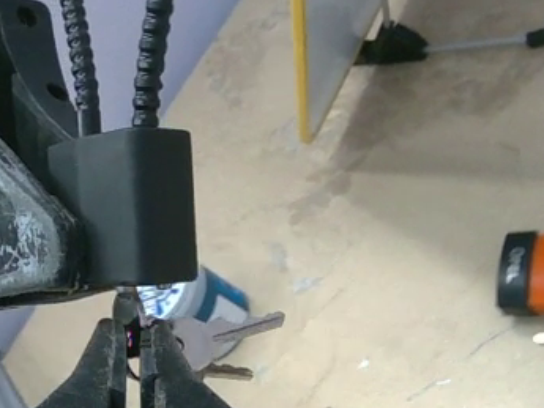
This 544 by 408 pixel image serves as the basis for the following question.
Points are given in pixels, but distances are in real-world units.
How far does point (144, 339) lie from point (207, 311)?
0.372 meters

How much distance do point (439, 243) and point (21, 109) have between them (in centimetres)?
32.5

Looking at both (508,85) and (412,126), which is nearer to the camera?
(508,85)

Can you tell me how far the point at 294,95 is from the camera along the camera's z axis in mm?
637

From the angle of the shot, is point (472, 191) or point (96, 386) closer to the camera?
point (96, 386)

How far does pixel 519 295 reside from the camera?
0.386m

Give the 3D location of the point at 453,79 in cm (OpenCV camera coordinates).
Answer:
(12.4, -8.7, 52.7)

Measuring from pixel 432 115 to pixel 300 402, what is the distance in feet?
0.734

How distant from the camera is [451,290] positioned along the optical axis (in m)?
0.437

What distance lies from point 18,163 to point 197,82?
625 millimetres

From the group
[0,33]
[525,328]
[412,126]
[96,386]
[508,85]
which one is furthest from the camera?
[412,126]

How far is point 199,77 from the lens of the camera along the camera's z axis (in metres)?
0.760

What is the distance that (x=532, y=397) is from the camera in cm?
37.6

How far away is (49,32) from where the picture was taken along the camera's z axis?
0.219 m

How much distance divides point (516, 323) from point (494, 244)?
54 millimetres

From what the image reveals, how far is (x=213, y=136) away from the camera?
686 mm

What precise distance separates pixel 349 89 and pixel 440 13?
86mm

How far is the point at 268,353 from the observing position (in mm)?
497

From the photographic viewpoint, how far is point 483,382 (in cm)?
39.5

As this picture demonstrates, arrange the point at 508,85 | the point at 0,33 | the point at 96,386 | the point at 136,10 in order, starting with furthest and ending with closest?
1. the point at 136,10
2. the point at 508,85
3. the point at 0,33
4. the point at 96,386

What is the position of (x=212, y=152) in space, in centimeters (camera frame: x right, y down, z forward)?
(-6.1, -5.0, 67.3)

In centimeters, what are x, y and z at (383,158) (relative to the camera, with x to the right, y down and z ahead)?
(7.8, -3.2, 52.8)

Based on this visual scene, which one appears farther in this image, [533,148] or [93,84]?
[533,148]
